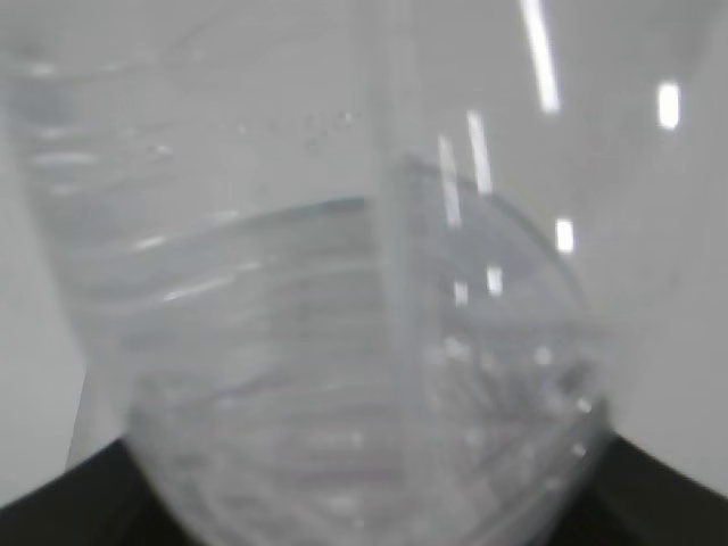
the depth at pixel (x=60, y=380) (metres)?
0.402 metres.
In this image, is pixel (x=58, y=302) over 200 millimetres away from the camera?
Yes.
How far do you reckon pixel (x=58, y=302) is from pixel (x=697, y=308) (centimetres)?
41.6 centimetres.
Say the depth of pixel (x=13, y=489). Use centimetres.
37.0 centimetres.
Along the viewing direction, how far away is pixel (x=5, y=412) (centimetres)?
37.3 centimetres.
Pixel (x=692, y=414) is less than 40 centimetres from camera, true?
Yes.
